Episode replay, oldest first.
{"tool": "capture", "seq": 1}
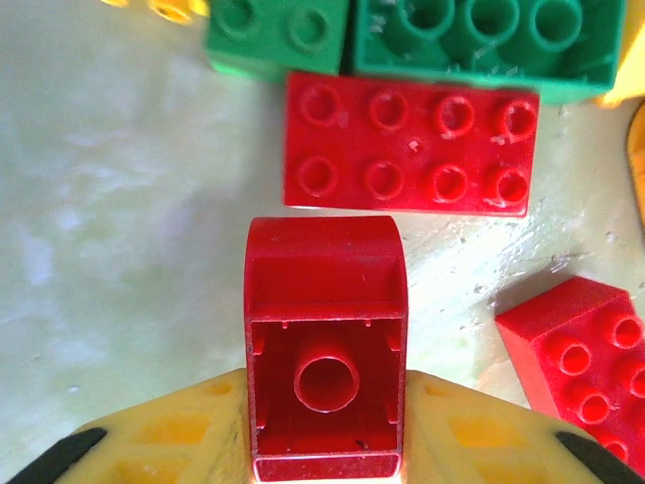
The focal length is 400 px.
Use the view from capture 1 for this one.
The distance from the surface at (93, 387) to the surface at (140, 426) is 65 mm.
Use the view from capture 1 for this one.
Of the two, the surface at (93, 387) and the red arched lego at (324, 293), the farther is the surface at (93, 387).
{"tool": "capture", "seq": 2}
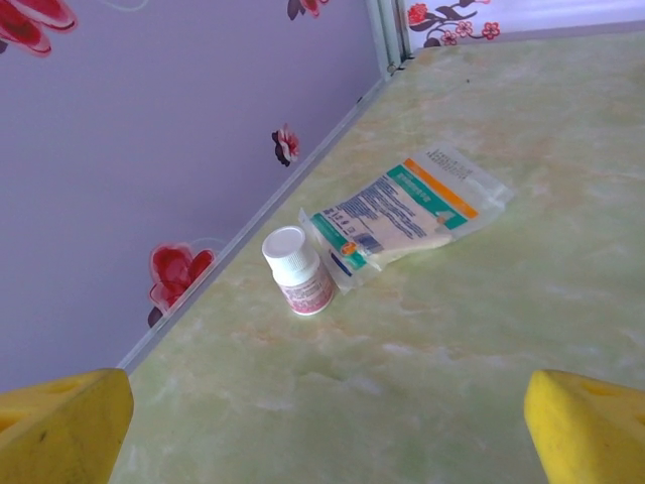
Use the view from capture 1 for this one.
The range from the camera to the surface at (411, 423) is 76 mm.
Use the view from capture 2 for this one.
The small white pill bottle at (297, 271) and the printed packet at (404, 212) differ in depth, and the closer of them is the small white pill bottle.
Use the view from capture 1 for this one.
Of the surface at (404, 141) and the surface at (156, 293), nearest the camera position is the surface at (404, 141).
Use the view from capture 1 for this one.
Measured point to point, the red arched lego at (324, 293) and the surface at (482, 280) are 69 mm apart.
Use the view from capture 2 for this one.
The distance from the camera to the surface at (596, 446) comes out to 71 mm.
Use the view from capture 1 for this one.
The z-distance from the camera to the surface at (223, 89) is 109 mm.
